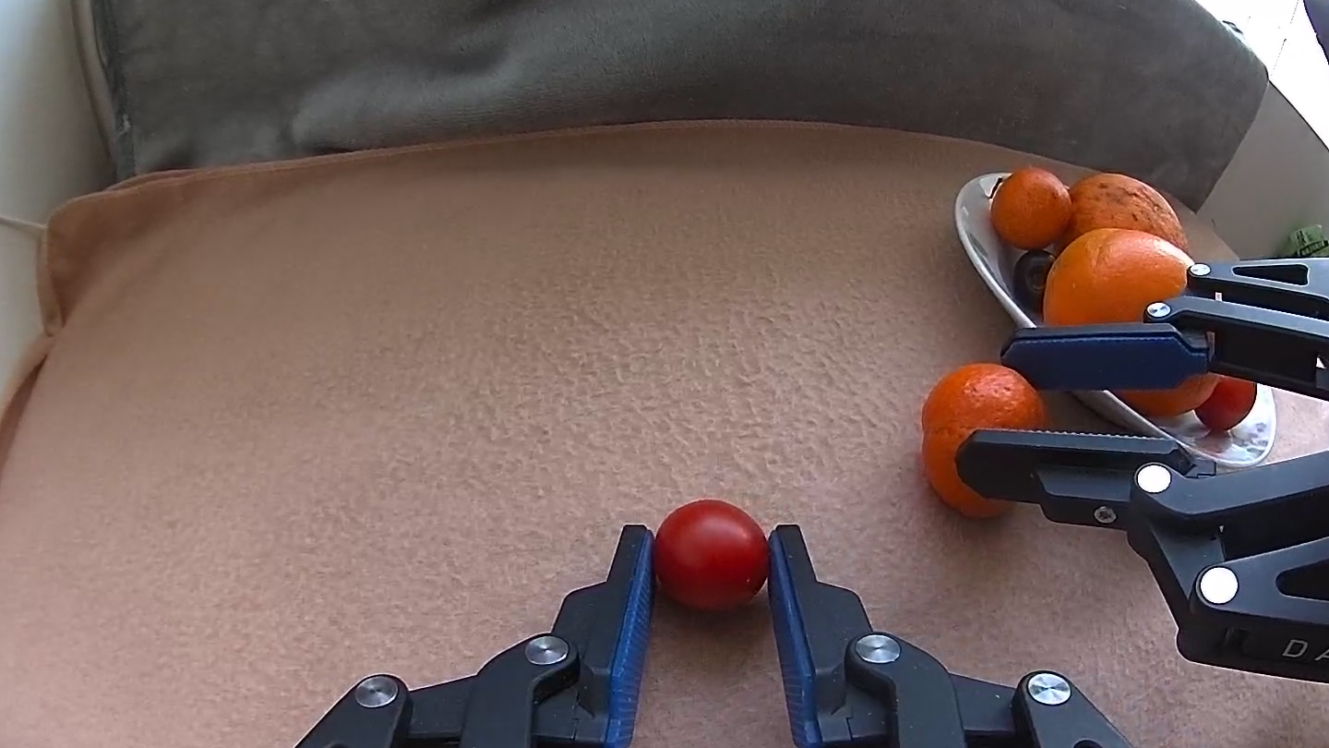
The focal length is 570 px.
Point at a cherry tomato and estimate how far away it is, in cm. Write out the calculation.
Location: (712, 554)
Opposite edges: (654, 553), (769, 558)
Size in the image = √((769 − 654)² + (558 − 553)²) = 115 px
Actual size ≈ 2.4 cm
Distance from the camera = focal length × actual size / size in the image = 570 × 2.4 / 115 = 11.9 cm
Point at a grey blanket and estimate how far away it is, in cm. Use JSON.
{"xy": [539, 23], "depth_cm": 19.0}
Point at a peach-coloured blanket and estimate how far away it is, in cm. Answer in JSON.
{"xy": [447, 355], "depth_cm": 15.6}
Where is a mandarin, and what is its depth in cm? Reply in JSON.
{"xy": [977, 420], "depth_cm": 12.8}
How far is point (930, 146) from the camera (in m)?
0.28
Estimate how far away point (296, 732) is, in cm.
8.2
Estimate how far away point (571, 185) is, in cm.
21.8
